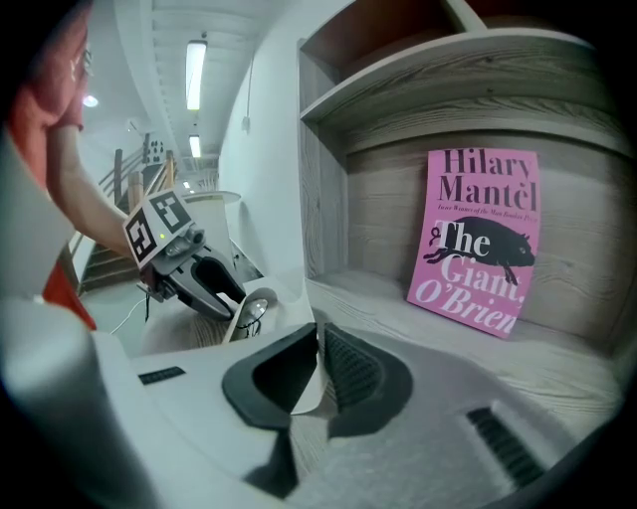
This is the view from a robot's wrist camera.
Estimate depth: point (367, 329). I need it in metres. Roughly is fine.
Around 0.18 metres.
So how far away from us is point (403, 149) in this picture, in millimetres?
I'd estimate 232 millimetres.
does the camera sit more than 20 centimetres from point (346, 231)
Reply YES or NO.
YES
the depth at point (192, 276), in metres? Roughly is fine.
It's 0.17 metres away.
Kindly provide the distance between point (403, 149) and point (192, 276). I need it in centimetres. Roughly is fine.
41 centimetres
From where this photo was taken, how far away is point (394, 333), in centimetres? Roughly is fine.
Point (394, 333) sits about 17 centimetres away.
